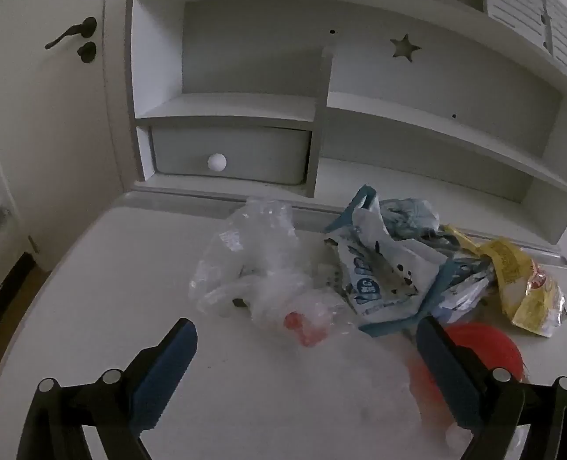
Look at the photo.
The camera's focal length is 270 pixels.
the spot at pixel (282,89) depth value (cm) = 40.3
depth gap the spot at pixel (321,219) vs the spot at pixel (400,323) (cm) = 15.3
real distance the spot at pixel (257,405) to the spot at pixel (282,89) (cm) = 42.8
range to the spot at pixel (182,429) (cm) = 14.3
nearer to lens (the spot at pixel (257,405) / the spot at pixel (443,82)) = spot at pixel (257,405)
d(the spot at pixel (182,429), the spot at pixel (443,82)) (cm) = 54.5
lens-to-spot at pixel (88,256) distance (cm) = 27.1
